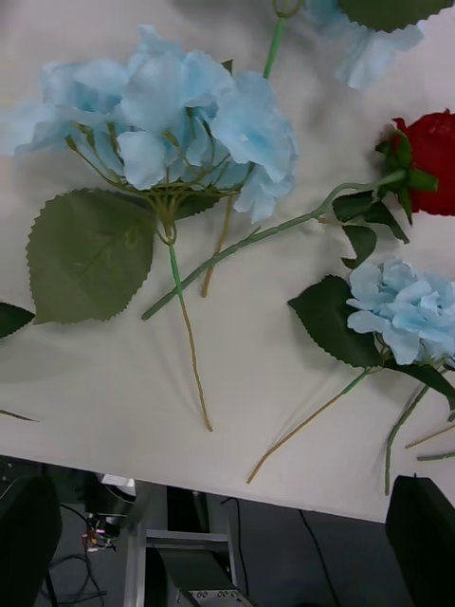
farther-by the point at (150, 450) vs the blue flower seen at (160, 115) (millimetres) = 161
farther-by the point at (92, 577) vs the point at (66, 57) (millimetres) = 981
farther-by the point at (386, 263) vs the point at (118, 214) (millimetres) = 94
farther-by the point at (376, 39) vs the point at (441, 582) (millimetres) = 159
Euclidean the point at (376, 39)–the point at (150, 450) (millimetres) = 371
